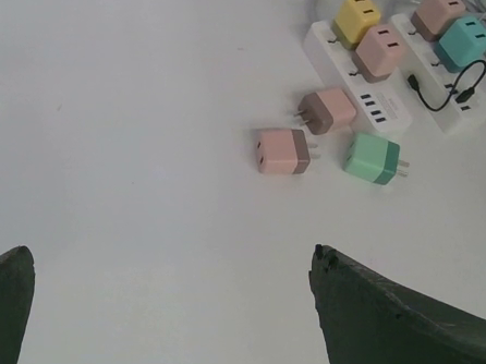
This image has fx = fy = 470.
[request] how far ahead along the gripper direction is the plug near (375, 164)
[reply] 23.7 centimetres or so.
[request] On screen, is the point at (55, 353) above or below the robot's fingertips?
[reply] The point at (55, 353) appears below the robot's fingertips in the picture.
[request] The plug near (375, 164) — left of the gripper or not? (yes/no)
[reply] no
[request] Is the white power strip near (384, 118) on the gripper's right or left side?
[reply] Going by the photo, right.
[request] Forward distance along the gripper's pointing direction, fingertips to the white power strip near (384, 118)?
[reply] Something like 28.9 centimetres.
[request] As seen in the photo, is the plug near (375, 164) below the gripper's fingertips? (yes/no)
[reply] No.
